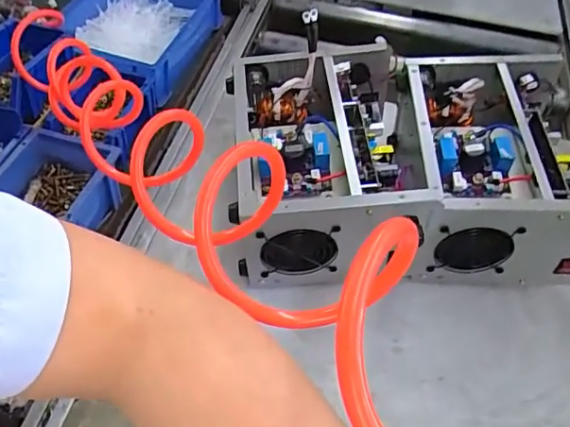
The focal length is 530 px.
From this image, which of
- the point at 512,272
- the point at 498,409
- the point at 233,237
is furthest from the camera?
the point at 512,272

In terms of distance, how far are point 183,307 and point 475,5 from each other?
1148 mm

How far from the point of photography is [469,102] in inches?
28.16

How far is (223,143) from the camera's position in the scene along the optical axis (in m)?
0.825

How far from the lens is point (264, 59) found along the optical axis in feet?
2.374

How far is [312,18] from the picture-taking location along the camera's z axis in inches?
25.44

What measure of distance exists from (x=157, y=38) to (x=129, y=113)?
15.54 inches

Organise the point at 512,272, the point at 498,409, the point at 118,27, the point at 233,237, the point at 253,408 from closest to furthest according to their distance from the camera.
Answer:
the point at 253,408
the point at 233,237
the point at 498,409
the point at 512,272
the point at 118,27

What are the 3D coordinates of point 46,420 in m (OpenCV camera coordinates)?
(-0.252, 0.219, 0.550)

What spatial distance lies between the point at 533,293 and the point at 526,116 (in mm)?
223

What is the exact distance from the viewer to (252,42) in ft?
3.388

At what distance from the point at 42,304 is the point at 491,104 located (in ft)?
2.132

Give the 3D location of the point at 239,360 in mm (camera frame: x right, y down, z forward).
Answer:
(-18, 58, 210)

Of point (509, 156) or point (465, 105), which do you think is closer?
point (509, 156)

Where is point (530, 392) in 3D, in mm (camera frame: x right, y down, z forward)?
(276, 202, 617)

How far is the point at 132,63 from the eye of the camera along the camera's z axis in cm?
77.4

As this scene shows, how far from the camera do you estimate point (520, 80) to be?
730 mm

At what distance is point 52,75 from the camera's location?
567mm

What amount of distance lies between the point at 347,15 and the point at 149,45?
0.454m

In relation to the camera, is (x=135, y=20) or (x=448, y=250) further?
(x=135, y=20)

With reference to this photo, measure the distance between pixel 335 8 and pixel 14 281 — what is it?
107.7 cm

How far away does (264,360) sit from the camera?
0.215 meters

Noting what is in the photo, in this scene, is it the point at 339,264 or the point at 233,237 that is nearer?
the point at 233,237
